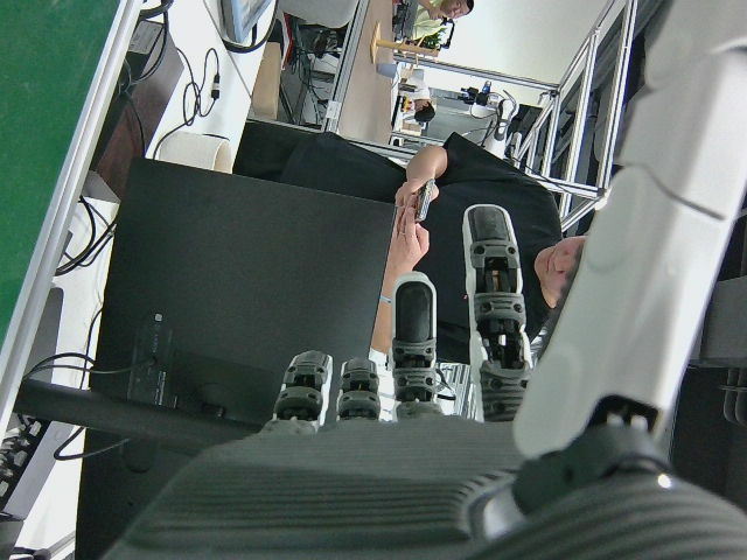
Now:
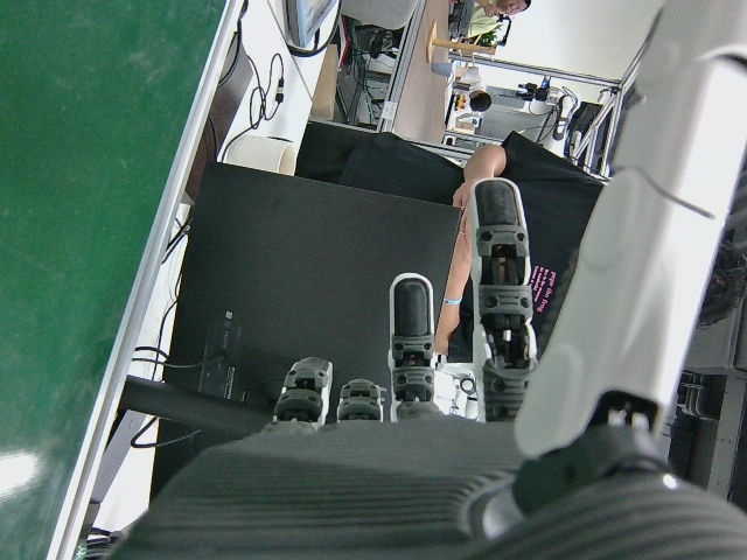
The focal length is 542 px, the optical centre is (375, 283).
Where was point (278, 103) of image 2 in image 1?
[214, 99]
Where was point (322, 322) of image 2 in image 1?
[257, 322]
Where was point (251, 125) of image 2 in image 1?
[185, 121]
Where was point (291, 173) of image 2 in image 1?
[228, 171]
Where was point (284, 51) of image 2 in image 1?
[219, 46]
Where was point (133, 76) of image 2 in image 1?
[13, 54]
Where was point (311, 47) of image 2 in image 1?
[248, 43]
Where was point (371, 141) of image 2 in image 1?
[313, 141]
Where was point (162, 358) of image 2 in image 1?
[90, 365]
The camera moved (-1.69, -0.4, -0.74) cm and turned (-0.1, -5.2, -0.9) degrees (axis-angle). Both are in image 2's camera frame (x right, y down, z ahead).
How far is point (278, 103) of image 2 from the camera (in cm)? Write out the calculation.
In image 1: (214, 99)
Lens distortion: small
Without the rotation = (214, 99) rotated by (0.1, 5.2, 0.9) degrees = (269, 100)
Shift in x = 269 − 278 = -9 px, too small to triangulate
Depth ≈ 106.5 cm
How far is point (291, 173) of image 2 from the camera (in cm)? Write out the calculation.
In image 1: (228, 171)
Lens distortion: small
Without the rotation = (228, 171) rotated by (0.1, 5.2, 0.9) degrees = (281, 170)
Shift in x = 281 − 291 = -10 px
Pixels from centre = 281 − 375 = -94 px
Depth = (focal length × move right − pixels from centre × move ahead) ÷ shift = (542 × (-1.69) − (-94) × (-0.74)) ÷ (-10) = (-915.98 − 69.56) ÷ (-10) = -985.54 ÷ (-10) = 98.6 cm
